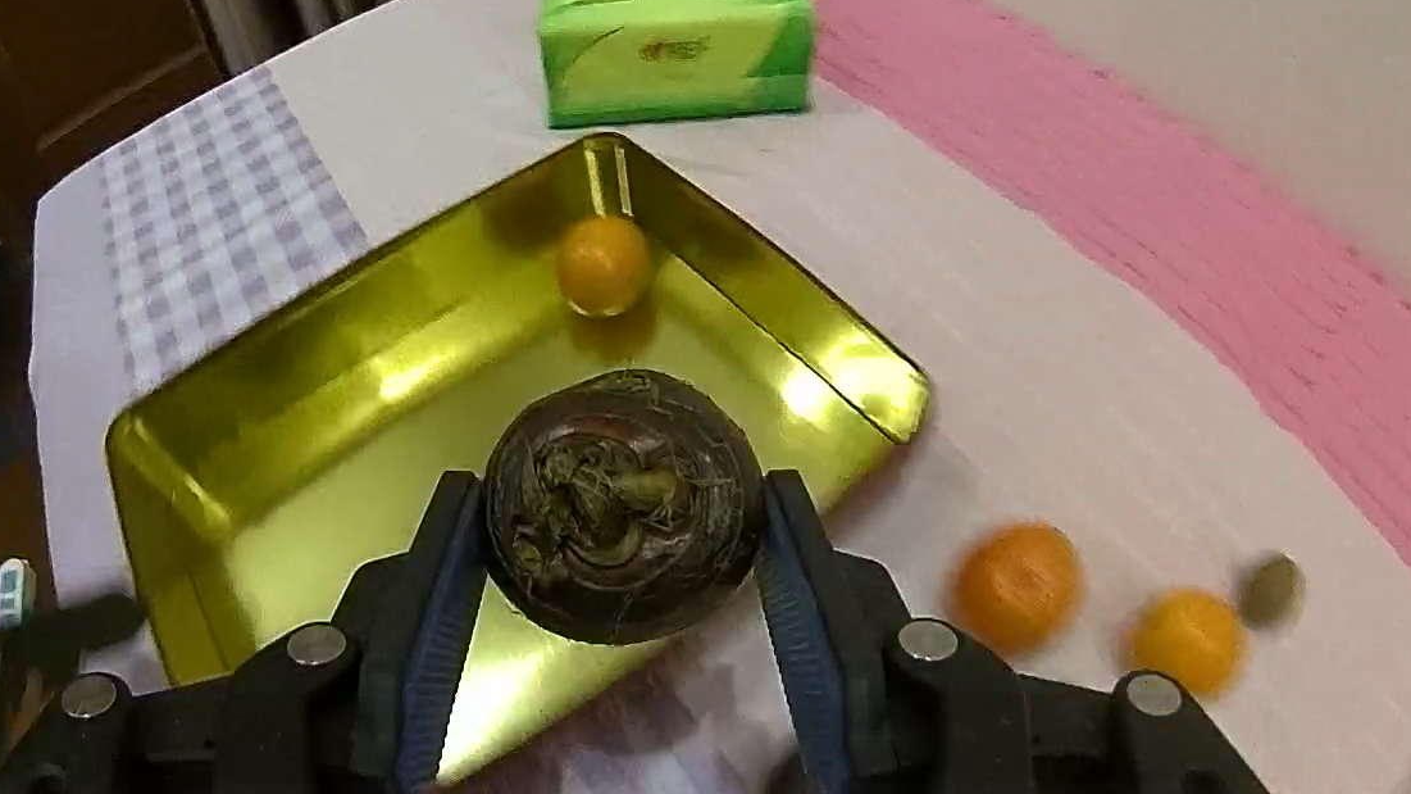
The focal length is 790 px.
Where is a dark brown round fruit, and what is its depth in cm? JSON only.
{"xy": [620, 493], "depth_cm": 10.3}
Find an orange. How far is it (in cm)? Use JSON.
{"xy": [1019, 585], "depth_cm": 19.2}
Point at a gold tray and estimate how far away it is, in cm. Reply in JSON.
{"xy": [292, 458], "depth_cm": 28.3}
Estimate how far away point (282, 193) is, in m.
0.39
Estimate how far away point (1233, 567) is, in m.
0.20
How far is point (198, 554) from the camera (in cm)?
25.8
